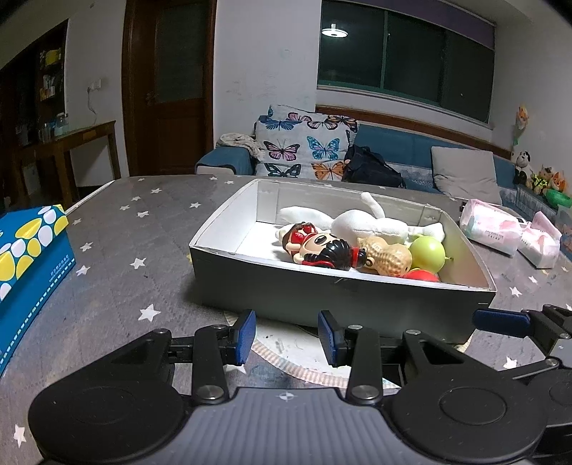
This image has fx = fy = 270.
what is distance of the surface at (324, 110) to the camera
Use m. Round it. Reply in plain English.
The surface at (324, 110) sits 1.93 meters from the camera.
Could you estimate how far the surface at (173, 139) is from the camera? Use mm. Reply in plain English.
The camera is separated from the surface at (173, 139) by 2091 millimeters.
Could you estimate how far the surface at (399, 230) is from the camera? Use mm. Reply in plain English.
In camera coordinates, the surface at (399, 230) has a depth of 327 millimeters.
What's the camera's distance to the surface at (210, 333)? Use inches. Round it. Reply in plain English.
The camera is separated from the surface at (210, 333) by 4 inches.
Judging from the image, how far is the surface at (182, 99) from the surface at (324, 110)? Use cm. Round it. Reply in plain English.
The distance separating the surface at (182, 99) and the surface at (324, 110) is roughly 122 centimeters.
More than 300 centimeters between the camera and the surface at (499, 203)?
no
